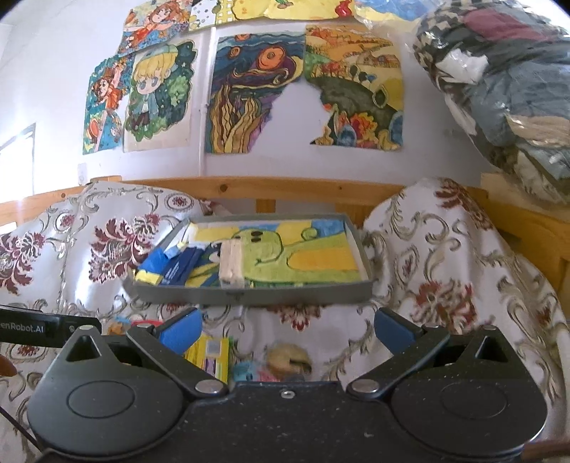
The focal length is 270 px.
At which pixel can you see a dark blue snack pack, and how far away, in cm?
(180,267), 41.8 cm

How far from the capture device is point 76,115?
700 mm

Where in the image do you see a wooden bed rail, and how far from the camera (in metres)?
(285,189), 0.614 metres

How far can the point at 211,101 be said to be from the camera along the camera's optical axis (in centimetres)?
63.7

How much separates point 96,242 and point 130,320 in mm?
190

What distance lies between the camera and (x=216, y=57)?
1.965ft

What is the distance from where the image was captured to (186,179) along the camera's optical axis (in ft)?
2.085

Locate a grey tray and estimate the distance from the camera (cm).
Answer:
[249, 296], 34.1 cm

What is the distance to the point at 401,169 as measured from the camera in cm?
62.4

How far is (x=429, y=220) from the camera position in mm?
375

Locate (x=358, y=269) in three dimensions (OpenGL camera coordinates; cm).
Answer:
(11.1, -3.7, -40.8)

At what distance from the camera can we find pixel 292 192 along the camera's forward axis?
0.614 m

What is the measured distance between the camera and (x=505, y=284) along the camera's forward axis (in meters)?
0.237

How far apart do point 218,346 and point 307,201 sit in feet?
1.367

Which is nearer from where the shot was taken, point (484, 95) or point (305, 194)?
point (484, 95)

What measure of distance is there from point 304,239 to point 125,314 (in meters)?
0.348

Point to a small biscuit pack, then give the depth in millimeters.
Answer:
(289,360), 269 millimeters

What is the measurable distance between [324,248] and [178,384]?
436mm

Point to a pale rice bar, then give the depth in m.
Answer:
(232, 265), 0.388 m

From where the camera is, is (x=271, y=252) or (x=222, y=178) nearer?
(x=271, y=252)

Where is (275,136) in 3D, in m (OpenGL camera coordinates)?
(-0.033, 0.280, -0.648)

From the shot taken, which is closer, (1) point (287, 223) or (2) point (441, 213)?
(2) point (441, 213)

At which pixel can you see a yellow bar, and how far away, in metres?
(210, 354), 0.270 metres
